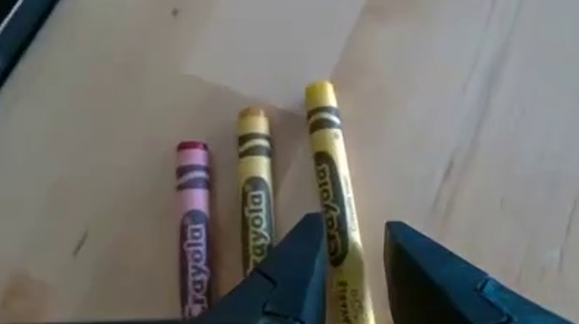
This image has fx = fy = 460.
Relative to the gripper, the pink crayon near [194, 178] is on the left.
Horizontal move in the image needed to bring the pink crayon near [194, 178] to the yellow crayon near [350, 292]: right.
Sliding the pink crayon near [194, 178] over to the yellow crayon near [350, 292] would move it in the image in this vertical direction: down.
